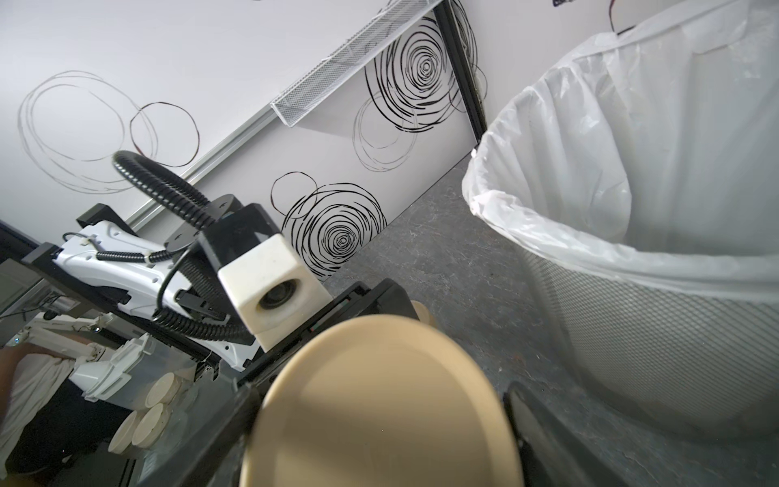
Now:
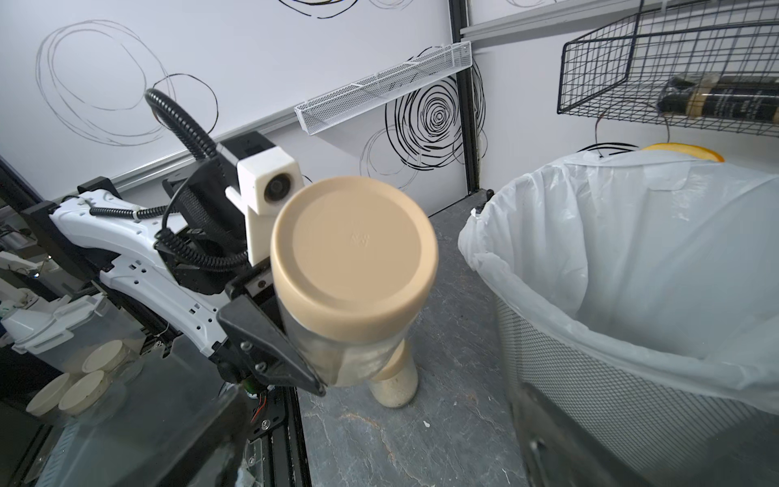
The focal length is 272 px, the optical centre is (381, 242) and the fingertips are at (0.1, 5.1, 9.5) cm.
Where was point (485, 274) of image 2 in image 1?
[489, 217]
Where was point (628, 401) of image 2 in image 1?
[714, 333]
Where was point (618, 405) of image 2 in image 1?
[700, 340]
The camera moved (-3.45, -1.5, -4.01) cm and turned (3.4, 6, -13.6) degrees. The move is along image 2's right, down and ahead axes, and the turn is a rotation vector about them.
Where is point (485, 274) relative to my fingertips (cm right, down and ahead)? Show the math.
Same point in image 1: (489, 217)
Lens distortion: small
Corrected for the turn = (489, 217) rotated by (-3.4, -6, 13.6) degrees = (458, 255)
Disparity in x = 458 - 485 = -27 px
Pixels from centre = 458 - 381 = 77 px
Depth = (focal length * move right - pixels from centre * move ahead) / disparity = (272 * (-3.45) - 77 * (-4.01)) / (-27) = (-938.4 - (-308.77)) / (-27) = -629.63 / (-27) = 23.3 cm
Right of the camera = (x - centre x) * depth / focal length = (485 - 381) * 23.3 / 272 = 8.9 cm
Down from the camera = (y - centre y) * depth / focal length = (274 - 242) * 23.3 / 272 = 2.7 cm
Offset = (right, down, depth) - fingertips = (8.9, 2.7, 23.3) - (0.1, 5.1, 9.5) = (8.8, -2.4, 13.8) cm
Between the fingers? no
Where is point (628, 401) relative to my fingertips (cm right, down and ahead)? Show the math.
Same point in image 1: (714, 333)
Lens distortion: small
Corrected for the turn = (714, 333) rotated by (-3.4, -6, 13.6) degrees = (630, 408)
Disparity in y = 408 - 401 = 7 px, too small to triangulate
Depth: about 20.0 cm
Right of the camera: about 18.2 cm
Down from the camera: about 10.9 cm
Offset = (right, down, depth) - fingertips = (18.2, 10.9, 20.0) - (0.1, 5.1, 9.5) = (18.1, 5.8, 10.5) cm
Between the fingers? no
